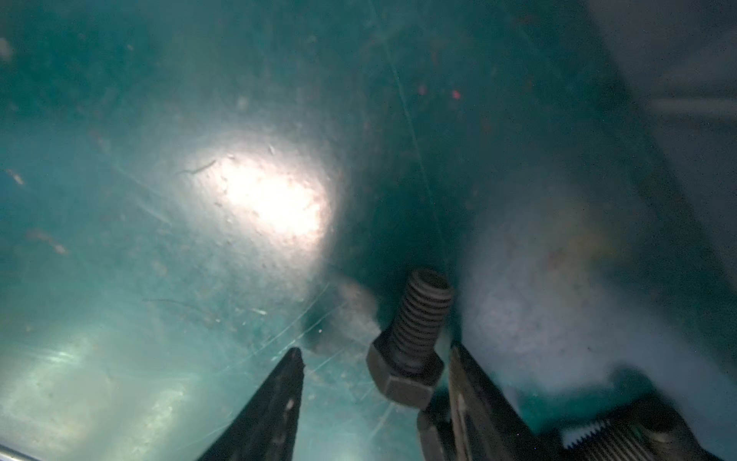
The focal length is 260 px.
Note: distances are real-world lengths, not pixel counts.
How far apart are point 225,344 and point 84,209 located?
6.5 centimetres

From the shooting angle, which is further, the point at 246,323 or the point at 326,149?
the point at 246,323

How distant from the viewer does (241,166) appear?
0.07 meters

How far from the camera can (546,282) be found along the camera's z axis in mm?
76

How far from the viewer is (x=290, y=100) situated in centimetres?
6.5

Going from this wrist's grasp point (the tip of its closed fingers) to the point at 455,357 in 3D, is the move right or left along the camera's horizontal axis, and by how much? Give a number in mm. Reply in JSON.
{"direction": "right", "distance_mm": 29}

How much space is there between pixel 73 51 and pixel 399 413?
151 millimetres

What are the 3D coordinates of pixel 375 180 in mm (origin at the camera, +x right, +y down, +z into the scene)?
(2, -11, 70)

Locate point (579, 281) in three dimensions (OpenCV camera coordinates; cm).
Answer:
(6.2, 1.6, 7.5)

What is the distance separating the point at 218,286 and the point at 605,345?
0.13 m

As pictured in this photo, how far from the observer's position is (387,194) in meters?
0.07

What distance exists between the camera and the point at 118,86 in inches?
2.71

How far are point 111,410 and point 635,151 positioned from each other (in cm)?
23.4

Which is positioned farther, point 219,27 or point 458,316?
point 458,316

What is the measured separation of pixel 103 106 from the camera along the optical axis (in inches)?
2.81

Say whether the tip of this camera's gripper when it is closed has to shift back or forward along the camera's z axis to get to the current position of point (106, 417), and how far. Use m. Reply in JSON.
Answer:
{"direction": "forward", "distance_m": 0.042}

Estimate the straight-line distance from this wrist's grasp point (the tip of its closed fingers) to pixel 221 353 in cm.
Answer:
6.1

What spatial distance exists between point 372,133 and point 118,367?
152 mm

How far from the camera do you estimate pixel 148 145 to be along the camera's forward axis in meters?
0.07

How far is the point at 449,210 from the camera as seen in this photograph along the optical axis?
7.1 centimetres

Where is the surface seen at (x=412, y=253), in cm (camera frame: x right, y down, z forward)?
(1.4, 0.9, 7.7)

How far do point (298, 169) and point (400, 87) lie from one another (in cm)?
3.3

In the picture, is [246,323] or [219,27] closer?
[219,27]

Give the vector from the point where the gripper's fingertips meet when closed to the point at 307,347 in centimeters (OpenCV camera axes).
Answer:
(-2.3, -0.6, 0.3)

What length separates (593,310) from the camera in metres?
0.08
